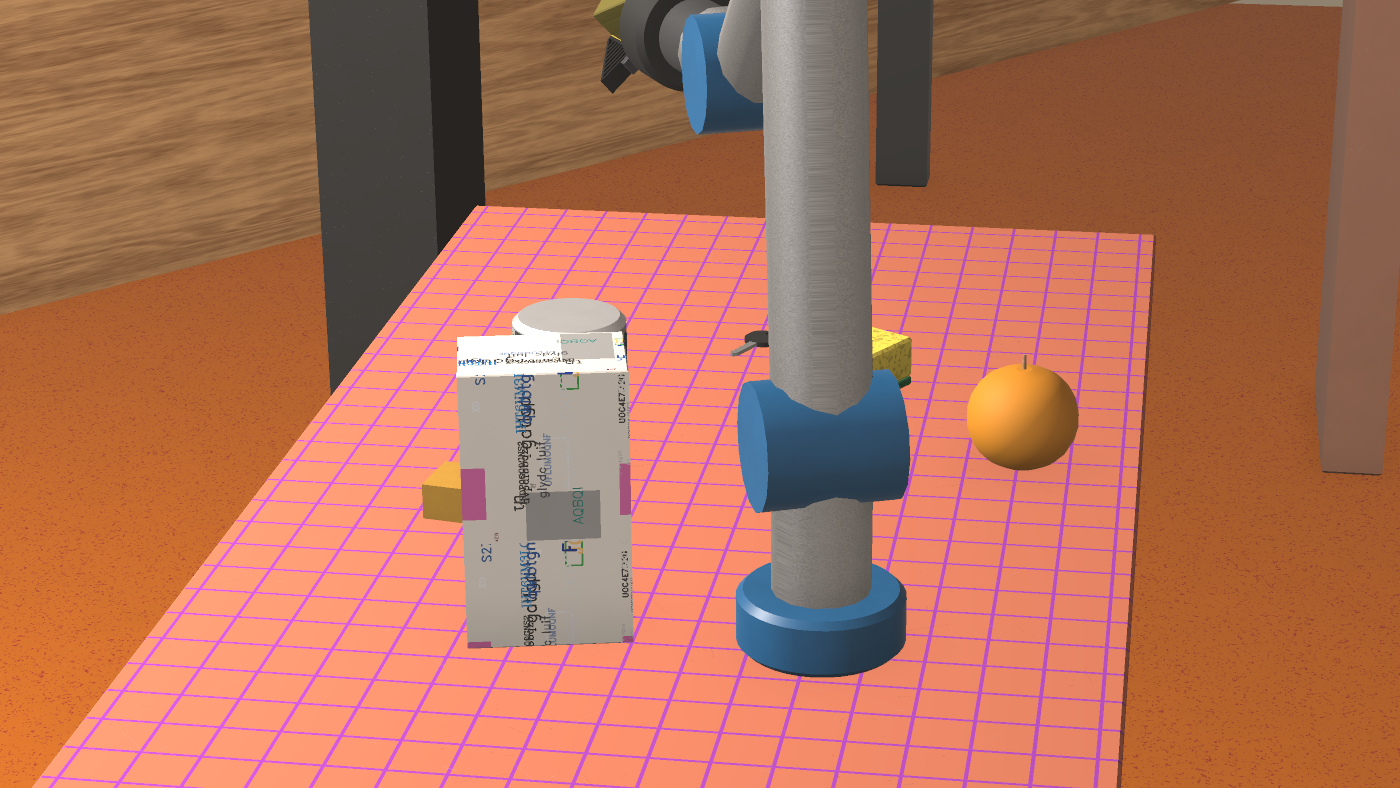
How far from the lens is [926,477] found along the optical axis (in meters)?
1.942

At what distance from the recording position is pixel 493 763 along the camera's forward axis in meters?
1.583

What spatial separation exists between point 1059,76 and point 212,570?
4149 mm

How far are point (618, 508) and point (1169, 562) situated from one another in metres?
2.080

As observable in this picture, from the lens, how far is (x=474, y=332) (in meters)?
2.206

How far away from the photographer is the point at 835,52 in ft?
5.196

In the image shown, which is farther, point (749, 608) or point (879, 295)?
point (879, 295)

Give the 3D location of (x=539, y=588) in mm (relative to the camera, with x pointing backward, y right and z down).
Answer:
(-1700, -92, 112)

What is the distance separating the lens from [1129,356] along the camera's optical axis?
214.8 cm

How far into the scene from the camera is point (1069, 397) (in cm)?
193.1

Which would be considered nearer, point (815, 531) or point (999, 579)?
point (815, 531)

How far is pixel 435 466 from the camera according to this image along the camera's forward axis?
6.450ft

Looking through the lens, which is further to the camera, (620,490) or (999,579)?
(999,579)

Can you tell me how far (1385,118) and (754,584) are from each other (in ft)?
7.351

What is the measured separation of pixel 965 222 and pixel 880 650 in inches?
129.84

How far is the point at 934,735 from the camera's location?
160.9 centimetres

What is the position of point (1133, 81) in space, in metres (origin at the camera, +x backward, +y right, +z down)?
(-5.738, 0.839, -0.605)
